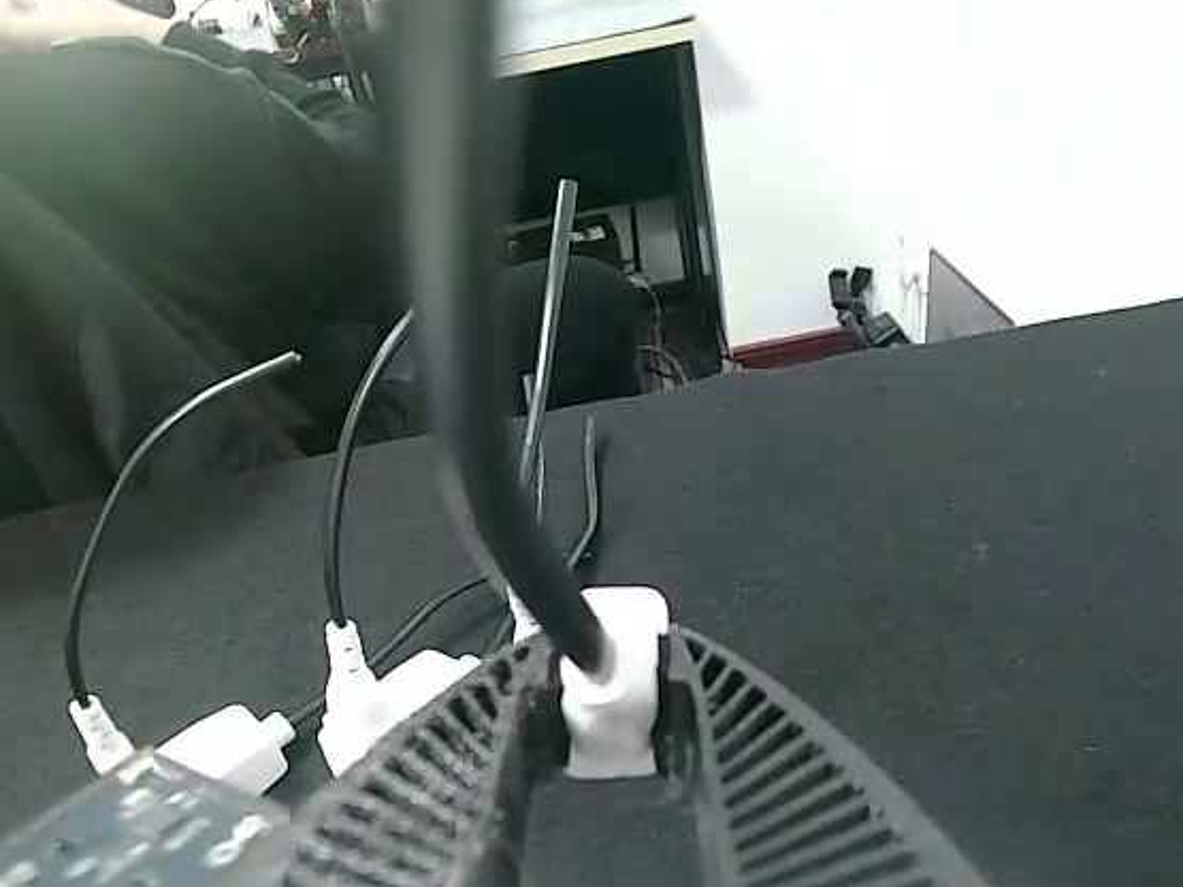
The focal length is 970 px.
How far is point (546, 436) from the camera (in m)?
0.432
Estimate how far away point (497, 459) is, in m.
0.084
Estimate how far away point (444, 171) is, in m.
0.069
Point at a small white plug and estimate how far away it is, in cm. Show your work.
Pixel: (229, 747)
Edge pixels: (192, 725), (285, 762)
Size in pixels = sqrt((285 - 192)**2 + (762 - 725)**2) = 100 px
Actual size ~ 3.0 cm
Distance from the camera = focal length * actual size / size in pixels = 970 * 3.0 / 100 = 29.1 cm
